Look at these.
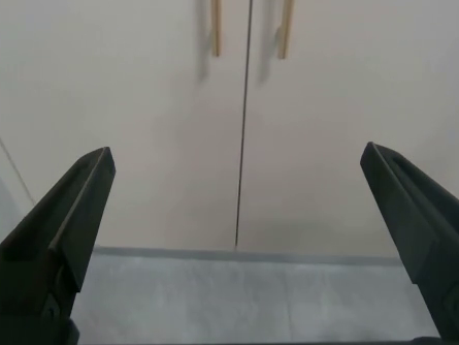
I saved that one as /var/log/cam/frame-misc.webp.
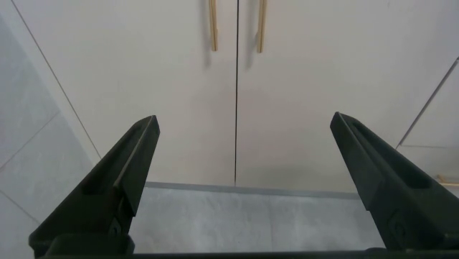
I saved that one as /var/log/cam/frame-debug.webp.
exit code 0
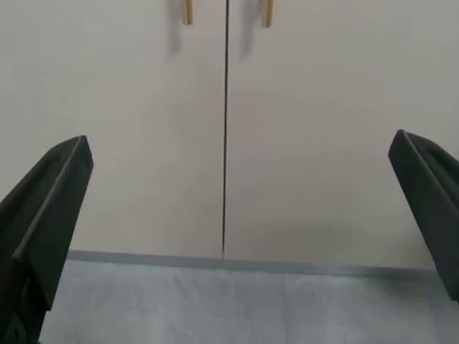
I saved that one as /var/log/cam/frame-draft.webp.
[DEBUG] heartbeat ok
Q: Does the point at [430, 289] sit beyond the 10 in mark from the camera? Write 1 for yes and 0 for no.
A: 1
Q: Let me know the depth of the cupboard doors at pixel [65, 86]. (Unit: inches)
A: roughly 18.6 in
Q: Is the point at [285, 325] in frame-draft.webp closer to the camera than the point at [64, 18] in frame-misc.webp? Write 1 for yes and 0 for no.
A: 0
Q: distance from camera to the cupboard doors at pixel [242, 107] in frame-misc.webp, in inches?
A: roughly 18.4 in
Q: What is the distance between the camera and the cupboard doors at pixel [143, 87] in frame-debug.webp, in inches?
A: roughly 19.1 in
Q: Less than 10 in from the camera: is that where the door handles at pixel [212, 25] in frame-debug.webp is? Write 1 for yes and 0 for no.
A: 0
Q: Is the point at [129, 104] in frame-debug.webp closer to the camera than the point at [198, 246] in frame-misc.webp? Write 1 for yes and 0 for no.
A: 1
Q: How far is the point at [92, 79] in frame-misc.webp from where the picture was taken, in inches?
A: roughly 17.2 in
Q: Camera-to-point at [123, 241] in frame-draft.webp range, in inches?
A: roughly 26.8 in
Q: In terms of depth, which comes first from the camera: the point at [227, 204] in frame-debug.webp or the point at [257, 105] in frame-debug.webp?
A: the point at [257, 105] in frame-debug.webp
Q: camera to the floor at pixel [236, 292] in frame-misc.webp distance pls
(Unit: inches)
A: roughly 29.9 in
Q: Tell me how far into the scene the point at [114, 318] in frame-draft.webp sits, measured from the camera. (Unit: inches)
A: roughly 29.1 in
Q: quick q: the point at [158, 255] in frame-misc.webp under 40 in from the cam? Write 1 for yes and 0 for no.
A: 1
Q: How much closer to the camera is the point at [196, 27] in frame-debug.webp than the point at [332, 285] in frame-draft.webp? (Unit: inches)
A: 16.2 in
